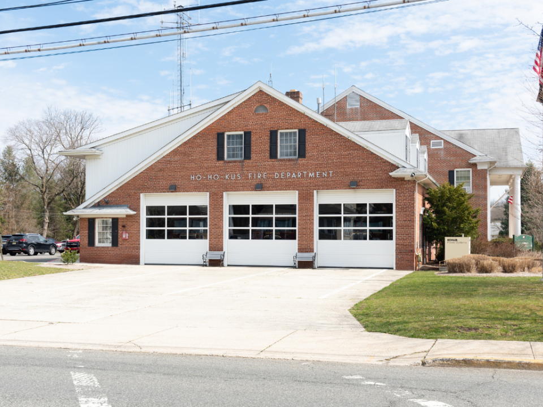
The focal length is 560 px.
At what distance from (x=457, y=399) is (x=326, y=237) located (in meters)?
18.6

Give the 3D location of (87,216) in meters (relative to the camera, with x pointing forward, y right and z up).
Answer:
(27.30, -9.00, -0.62)

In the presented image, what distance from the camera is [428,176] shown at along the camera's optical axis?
23798 mm

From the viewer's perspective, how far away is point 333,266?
2440cm

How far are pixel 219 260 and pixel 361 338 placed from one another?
16.9 meters

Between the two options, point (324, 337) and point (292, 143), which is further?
point (292, 143)

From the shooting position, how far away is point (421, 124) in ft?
116

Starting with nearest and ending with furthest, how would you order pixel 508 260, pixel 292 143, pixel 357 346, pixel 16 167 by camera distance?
1. pixel 357 346
2. pixel 508 260
3. pixel 292 143
4. pixel 16 167

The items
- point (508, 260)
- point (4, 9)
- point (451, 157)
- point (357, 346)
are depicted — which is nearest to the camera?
point (357, 346)

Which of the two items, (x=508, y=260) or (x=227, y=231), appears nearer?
(x=508, y=260)

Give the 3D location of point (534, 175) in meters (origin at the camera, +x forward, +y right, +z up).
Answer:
(18.26, 8.68, 0.93)

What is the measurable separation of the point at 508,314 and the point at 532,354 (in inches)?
106

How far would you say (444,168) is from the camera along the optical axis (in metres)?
34.2

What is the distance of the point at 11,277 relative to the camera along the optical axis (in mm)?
19506

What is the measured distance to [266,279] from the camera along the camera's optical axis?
19253mm

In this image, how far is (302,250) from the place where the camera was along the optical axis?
966 inches

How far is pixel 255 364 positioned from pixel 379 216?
55.4 feet

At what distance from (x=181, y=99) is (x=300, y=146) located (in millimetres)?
14925

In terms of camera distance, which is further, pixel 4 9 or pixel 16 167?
pixel 16 167

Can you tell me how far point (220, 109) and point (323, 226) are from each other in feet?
23.4

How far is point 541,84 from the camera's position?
510 inches

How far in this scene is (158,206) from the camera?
87.6 feet

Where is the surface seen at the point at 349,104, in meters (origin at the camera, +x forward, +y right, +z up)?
(37.80, 5.30, 6.77)
